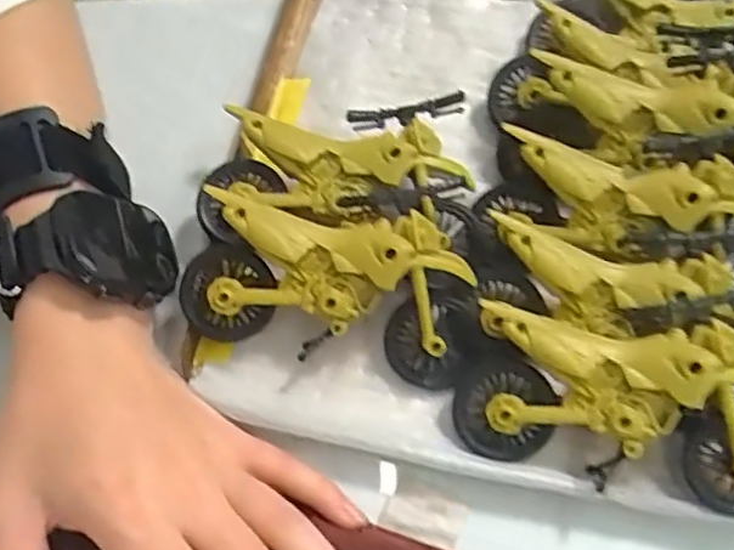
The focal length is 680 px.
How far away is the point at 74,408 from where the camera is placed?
0.231 metres

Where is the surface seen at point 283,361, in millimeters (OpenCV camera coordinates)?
(-35, 36, 281)

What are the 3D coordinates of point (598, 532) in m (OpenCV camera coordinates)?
(0.086, 0.096, 0.255)

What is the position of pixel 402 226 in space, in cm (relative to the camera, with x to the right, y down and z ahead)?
(1.4, -1.9, 26.3)

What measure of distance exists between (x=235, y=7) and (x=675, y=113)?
0.213m

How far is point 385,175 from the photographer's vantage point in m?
0.282

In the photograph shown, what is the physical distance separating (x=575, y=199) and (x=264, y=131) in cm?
13.0

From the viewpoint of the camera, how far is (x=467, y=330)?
0.906 feet

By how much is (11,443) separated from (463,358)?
168 millimetres

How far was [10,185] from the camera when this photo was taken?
253mm

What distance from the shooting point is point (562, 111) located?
0.295m

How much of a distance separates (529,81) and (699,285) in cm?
11.3

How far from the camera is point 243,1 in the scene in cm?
34.7

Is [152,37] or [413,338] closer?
[413,338]

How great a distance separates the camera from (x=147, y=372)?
253mm

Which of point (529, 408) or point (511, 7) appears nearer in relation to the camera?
point (529, 408)

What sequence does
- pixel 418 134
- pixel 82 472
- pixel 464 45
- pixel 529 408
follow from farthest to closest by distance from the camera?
pixel 464 45 > pixel 418 134 > pixel 529 408 > pixel 82 472

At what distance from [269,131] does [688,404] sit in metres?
0.191

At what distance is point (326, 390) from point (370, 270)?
5.4 centimetres

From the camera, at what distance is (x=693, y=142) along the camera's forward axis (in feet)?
0.886

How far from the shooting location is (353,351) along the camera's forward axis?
11.14 inches

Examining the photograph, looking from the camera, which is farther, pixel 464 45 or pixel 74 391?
pixel 464 45

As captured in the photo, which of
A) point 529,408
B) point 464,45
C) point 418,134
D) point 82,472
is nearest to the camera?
point 82,472
